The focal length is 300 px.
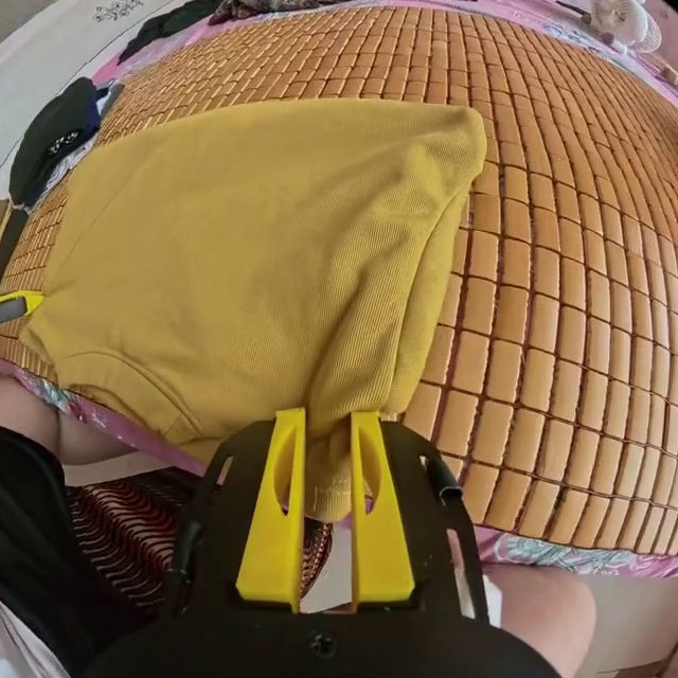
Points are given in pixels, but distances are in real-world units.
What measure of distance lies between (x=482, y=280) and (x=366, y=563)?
0.18 metres

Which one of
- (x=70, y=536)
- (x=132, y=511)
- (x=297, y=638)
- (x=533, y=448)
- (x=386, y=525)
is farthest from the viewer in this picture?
(x=132, y=511)

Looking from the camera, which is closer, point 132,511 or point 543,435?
point 543,435

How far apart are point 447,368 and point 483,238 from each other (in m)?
0.10

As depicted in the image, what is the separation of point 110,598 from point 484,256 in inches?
17.16

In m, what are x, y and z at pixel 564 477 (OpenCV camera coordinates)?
(0.148, 0.079, 0.145)

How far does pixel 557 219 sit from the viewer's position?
0.19m

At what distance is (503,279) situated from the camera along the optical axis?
7.32 inches

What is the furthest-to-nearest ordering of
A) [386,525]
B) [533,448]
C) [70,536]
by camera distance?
[70,536]
[533,448]
[386,525]

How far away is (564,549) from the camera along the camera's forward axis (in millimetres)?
139

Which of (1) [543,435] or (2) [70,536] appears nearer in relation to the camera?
(1) [543,435]

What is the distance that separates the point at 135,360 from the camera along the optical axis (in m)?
0.20

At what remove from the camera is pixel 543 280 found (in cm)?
18.1

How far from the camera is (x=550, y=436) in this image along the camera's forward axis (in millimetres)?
153

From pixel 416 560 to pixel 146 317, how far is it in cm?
24.0

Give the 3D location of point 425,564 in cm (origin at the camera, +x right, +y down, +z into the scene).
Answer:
(2.1, 5.0, 5.3)

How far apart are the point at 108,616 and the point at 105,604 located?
0.043 ft

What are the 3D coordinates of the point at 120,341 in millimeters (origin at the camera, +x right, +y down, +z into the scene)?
(-177, -7, 205)

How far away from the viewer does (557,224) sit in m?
0.19

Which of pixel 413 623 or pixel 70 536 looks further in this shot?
pixel 70 536

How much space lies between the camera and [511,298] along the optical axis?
0.18 m

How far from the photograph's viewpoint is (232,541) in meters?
0.06

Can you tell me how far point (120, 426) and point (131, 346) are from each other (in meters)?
0.09
